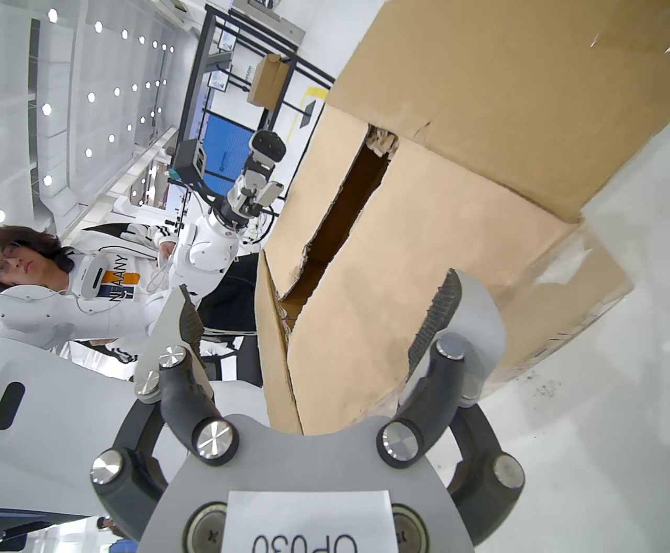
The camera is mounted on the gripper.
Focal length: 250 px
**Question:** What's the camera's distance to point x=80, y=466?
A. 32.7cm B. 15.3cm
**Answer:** A.

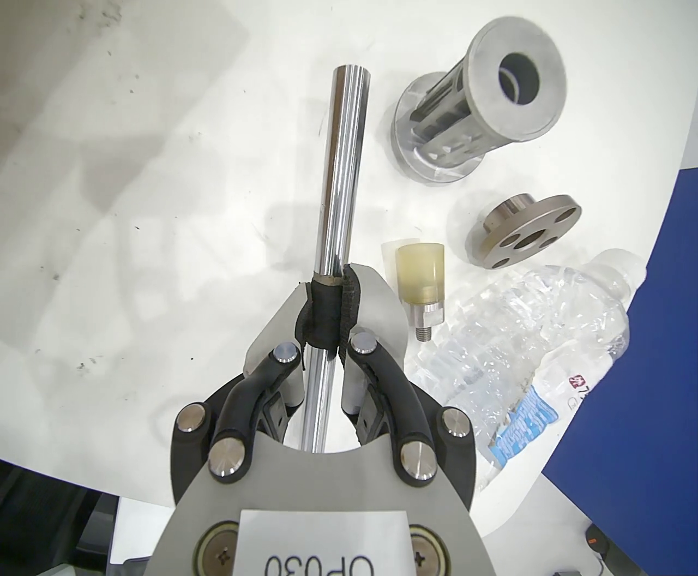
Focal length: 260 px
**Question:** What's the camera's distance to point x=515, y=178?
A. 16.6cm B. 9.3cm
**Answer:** A.

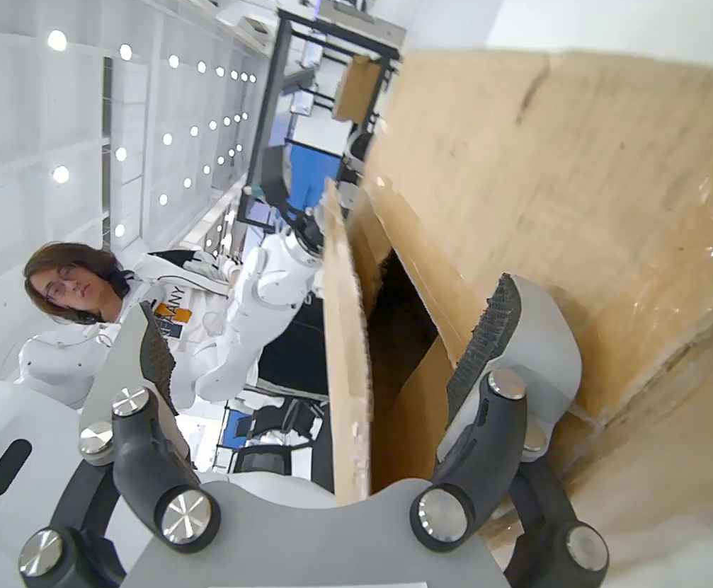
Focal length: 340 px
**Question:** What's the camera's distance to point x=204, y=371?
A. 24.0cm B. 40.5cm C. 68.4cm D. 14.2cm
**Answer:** C.

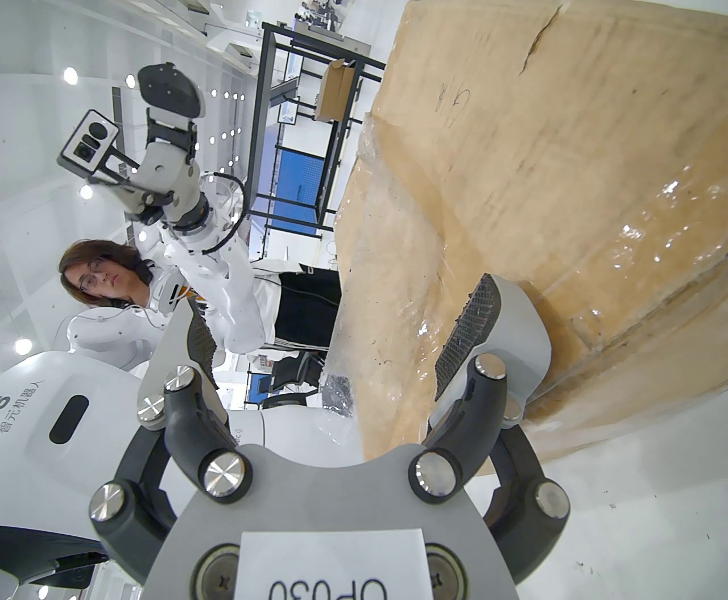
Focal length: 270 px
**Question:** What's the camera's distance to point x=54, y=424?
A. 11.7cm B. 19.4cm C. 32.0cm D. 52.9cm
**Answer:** C.

